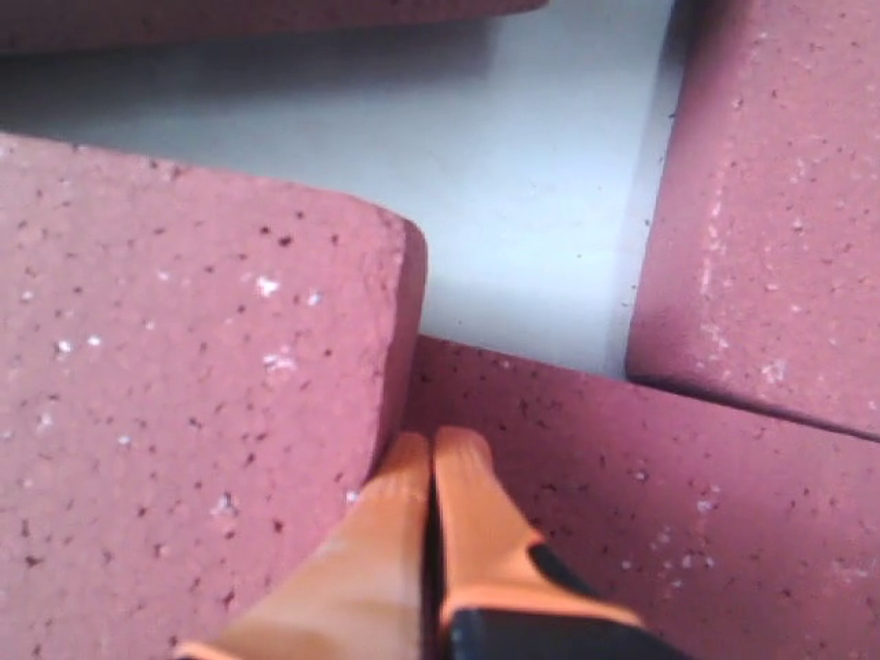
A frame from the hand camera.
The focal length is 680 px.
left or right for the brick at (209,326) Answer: The side of the gripper that the brick at (209,326) is on is the left.
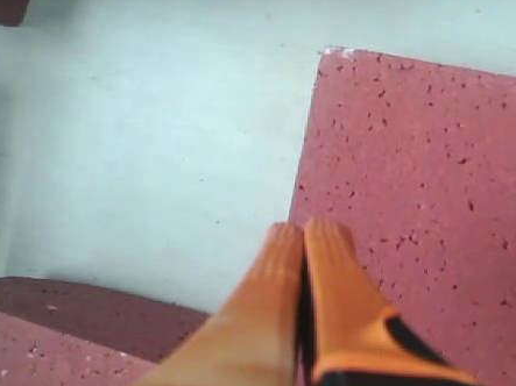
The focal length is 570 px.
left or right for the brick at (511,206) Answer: The side of the gripper that the brick at (511,206) is on is the right.
